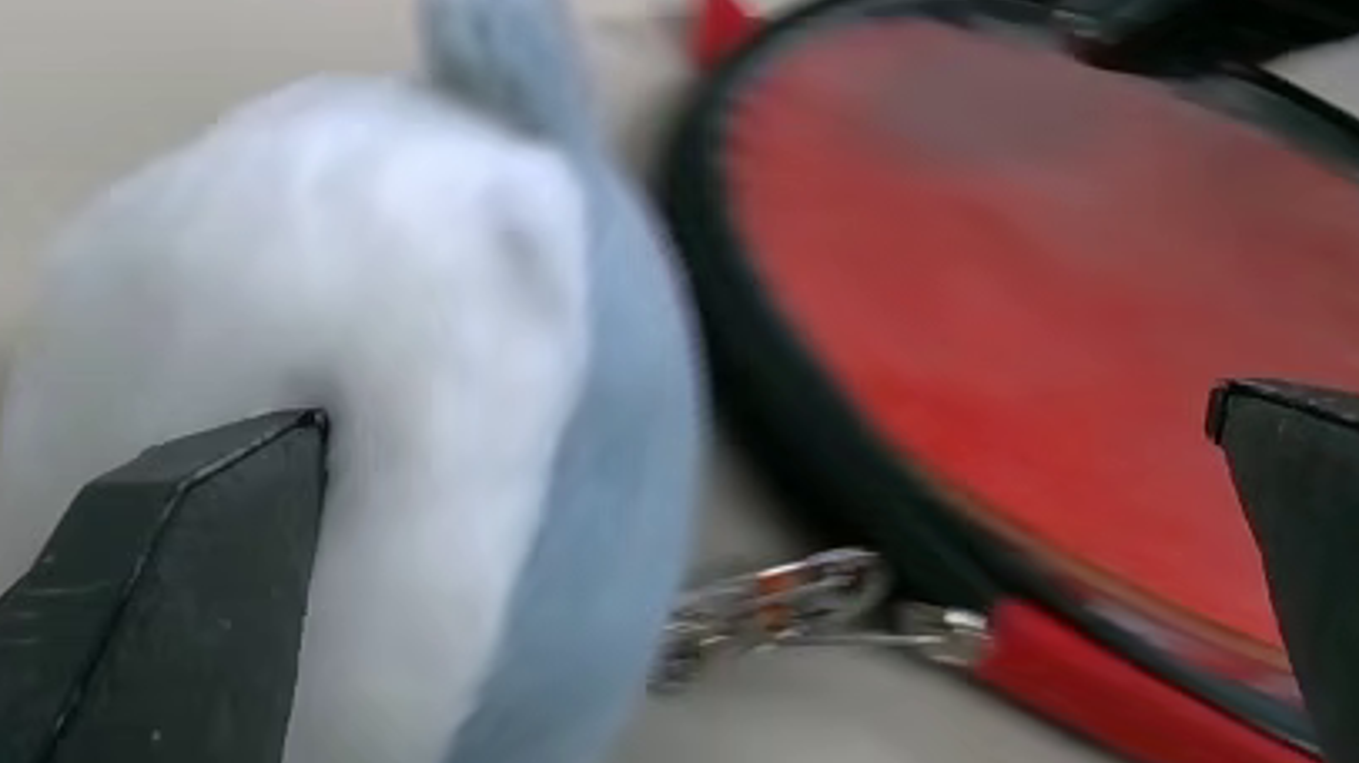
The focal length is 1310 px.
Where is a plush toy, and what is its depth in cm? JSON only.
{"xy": [426, 259], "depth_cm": 10.2}
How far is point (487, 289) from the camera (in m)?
0.10
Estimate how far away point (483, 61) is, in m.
0.13
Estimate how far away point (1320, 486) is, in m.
0.09
